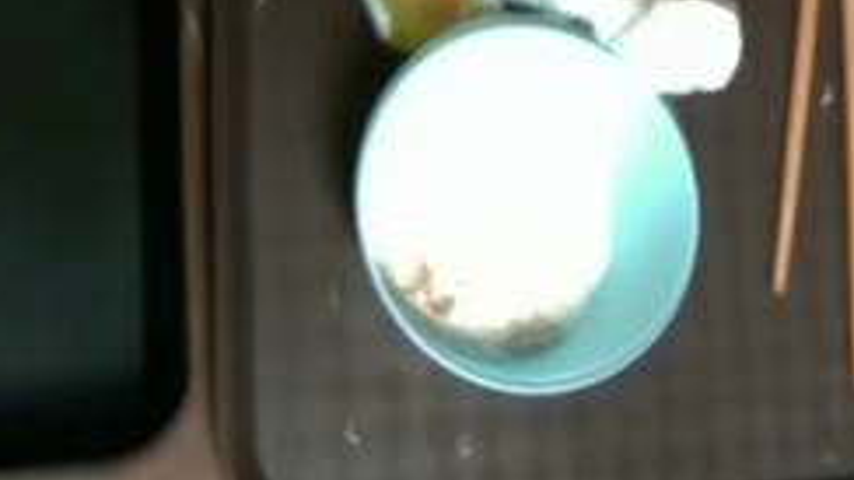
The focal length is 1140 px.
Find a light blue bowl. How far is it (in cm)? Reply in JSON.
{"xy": [502, 57], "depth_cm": 38.4}
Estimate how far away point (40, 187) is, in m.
0.358
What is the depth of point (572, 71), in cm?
39.0
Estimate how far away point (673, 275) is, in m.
0.386
